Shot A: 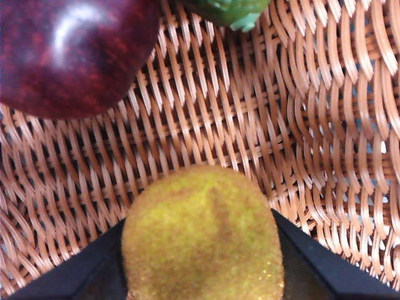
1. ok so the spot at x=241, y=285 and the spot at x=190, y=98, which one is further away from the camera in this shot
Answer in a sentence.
I think the spot at x=190, y=98.
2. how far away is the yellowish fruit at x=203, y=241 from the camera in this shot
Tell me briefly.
Somewhere near 3.3 in.
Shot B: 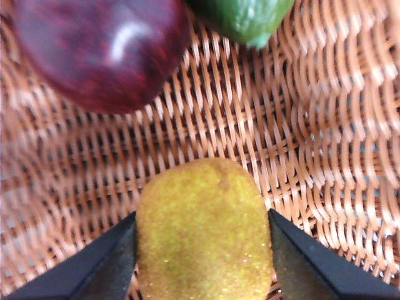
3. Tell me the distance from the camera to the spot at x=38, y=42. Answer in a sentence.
It's 3.4 in away.
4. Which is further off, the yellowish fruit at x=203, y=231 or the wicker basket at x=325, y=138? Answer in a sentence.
I think the wicker basket.
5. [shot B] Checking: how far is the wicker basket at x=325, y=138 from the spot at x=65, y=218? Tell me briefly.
About 5.3 in.
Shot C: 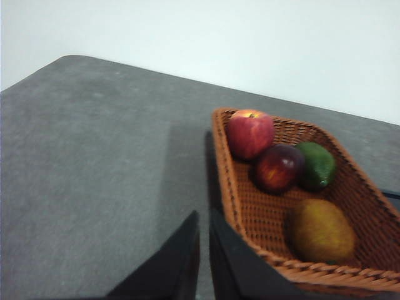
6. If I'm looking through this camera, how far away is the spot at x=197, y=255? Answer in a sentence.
I'd say 4.3 in.
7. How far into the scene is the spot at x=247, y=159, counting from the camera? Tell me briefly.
15.9 in from the camera.
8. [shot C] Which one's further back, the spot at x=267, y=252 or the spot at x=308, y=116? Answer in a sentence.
The spot at x=308, y=116 is more distant.
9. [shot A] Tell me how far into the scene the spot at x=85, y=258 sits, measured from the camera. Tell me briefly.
Somewhere near 3.3 in.
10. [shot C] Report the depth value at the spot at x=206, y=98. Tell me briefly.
Roughly 25.1 in.
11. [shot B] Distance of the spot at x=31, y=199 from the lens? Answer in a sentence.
It's roughly 5.4 in from the lens.
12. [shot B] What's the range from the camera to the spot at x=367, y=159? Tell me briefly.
4.5 in.
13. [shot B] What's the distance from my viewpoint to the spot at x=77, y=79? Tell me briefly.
Approximately 3.6 in.
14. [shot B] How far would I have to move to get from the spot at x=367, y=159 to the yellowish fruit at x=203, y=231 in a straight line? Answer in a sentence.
The distance is about 2.8 in.
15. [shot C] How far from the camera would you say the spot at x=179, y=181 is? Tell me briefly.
Roughly 14.2 in from the viewpoint.
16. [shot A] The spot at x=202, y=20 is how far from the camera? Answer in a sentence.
The depth is 4.7 in.
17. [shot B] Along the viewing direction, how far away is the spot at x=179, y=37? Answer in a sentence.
It's roughly 4.0 in from the lens.
